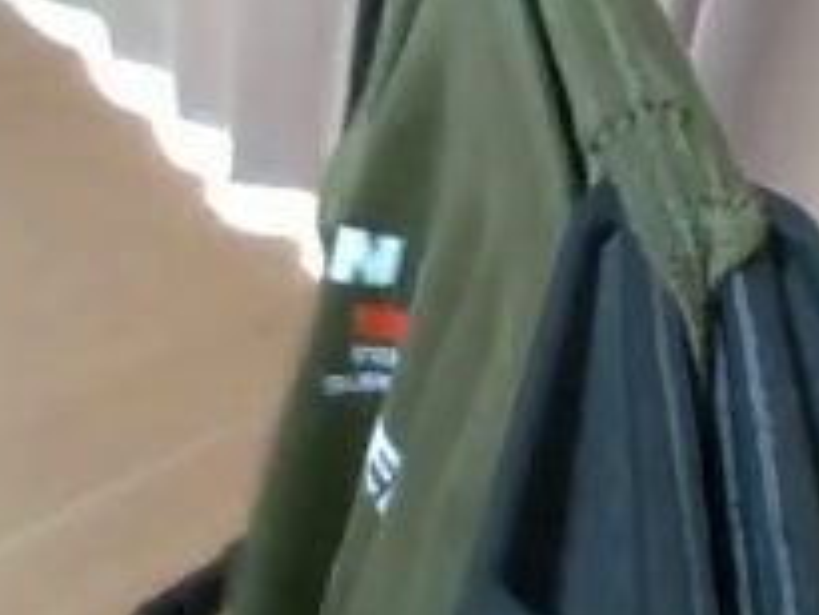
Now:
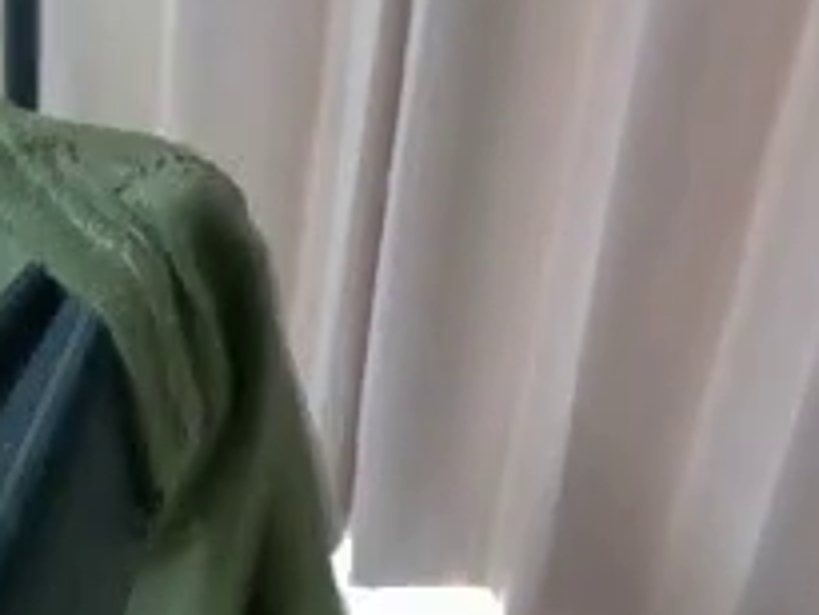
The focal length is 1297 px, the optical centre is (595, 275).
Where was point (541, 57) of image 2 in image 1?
out of view
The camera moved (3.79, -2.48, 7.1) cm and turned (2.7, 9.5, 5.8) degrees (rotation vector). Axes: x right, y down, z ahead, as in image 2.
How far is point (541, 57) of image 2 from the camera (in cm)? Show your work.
Match in image 1: out of view, so can't triangulate
Estimated depth: about 89.3 cm
